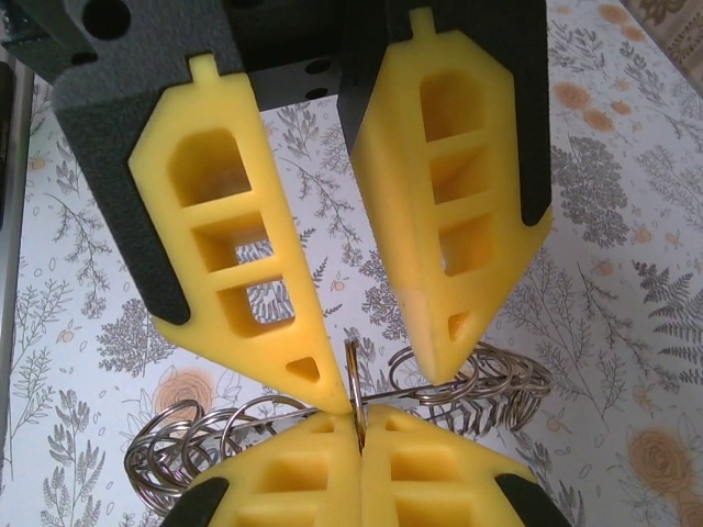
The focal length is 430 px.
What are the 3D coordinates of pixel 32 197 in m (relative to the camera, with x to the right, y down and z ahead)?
(-0.275, -0.056, 0.361)

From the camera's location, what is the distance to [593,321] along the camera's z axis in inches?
13.77

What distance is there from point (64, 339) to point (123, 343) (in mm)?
43

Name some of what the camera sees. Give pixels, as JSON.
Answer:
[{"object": "keyring", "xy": [352, 373]}]

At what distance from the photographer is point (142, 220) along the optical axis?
6.4 centimetres

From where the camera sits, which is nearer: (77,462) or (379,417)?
(379,417)

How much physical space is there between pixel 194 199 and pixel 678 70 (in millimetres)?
638

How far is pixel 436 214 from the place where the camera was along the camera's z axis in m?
0.074

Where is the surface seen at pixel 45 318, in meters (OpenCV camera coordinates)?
(-0.230, 0.041, 0.315)

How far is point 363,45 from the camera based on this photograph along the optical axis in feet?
0.261

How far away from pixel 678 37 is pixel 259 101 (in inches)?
25.70

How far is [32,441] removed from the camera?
0.279 metres

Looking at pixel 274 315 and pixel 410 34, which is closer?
pixel 410 34

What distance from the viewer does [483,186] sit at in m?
0.076

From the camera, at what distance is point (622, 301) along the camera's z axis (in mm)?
360

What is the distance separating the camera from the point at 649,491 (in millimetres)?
294

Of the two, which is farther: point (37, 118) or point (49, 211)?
point (37, 118)

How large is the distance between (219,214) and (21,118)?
46.0cm
